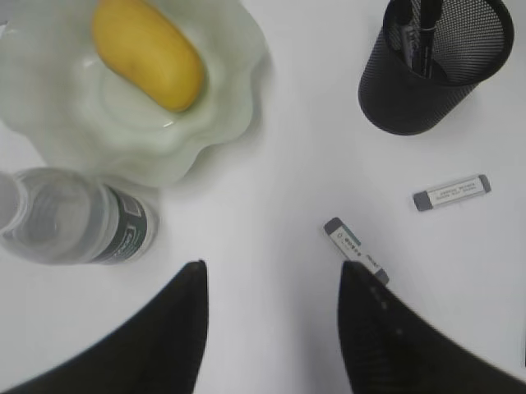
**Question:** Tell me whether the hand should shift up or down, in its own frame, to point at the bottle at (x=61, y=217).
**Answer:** down

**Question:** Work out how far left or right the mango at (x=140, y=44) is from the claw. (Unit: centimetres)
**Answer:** left by 10.0

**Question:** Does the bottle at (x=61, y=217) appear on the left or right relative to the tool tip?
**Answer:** left

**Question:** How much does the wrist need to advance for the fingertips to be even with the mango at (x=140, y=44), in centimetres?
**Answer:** 23.5

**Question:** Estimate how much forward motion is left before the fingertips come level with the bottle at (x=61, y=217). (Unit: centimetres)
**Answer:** 10.1

